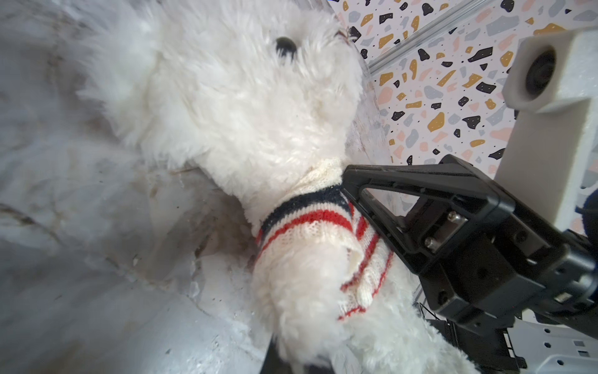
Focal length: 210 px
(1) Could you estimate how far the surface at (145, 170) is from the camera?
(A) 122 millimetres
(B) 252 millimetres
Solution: A
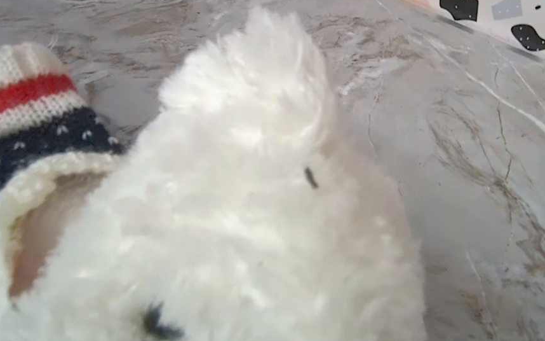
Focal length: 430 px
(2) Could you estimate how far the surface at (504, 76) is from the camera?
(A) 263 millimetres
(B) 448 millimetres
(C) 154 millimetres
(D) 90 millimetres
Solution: B
